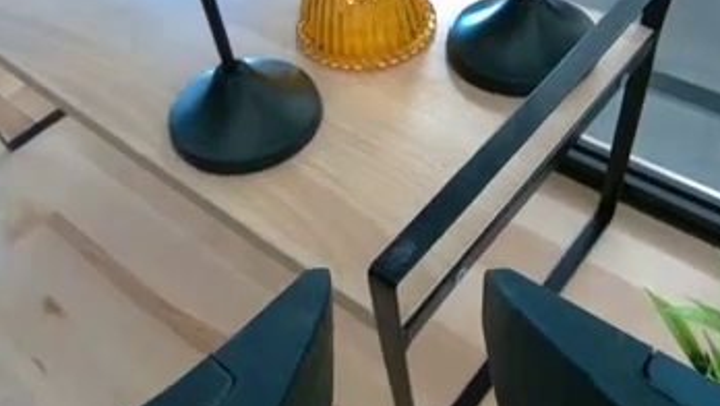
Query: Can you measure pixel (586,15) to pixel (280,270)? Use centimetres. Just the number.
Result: 23.6
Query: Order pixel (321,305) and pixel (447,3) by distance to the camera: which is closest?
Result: pixel (321,305)
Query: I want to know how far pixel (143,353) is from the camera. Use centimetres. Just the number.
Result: 40.1
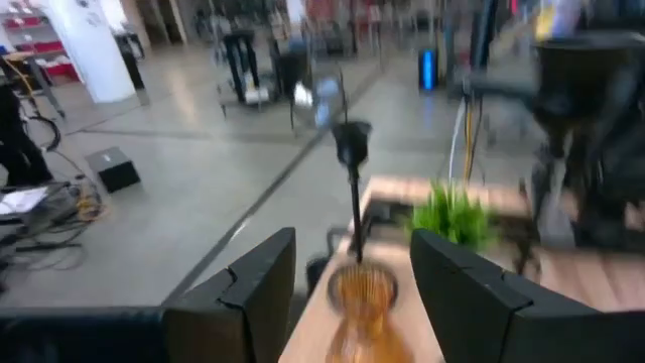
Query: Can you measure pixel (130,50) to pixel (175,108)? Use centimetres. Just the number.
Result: 147.0
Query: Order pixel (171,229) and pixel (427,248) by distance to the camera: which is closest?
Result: pixel (427,248)
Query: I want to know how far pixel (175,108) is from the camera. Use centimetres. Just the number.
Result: 433.3
